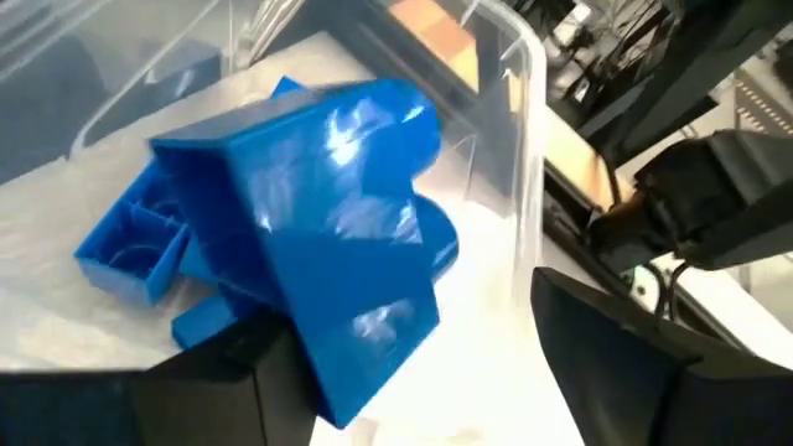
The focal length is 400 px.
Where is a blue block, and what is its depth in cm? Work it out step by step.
Position in the image: (128, 254)
Endpoints: (109, 212), (175, 268)
Size in pixels = √((175 - 109)² + (268 - 212)²) = 87 px
Real size ≈ 3.9 cm
Distance = focal length × real size / size in pixels = 400 × 3.9 / 87 = 17.9 cm
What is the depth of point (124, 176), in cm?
25.0
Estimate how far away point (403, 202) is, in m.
0.085
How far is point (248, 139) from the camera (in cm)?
6.3
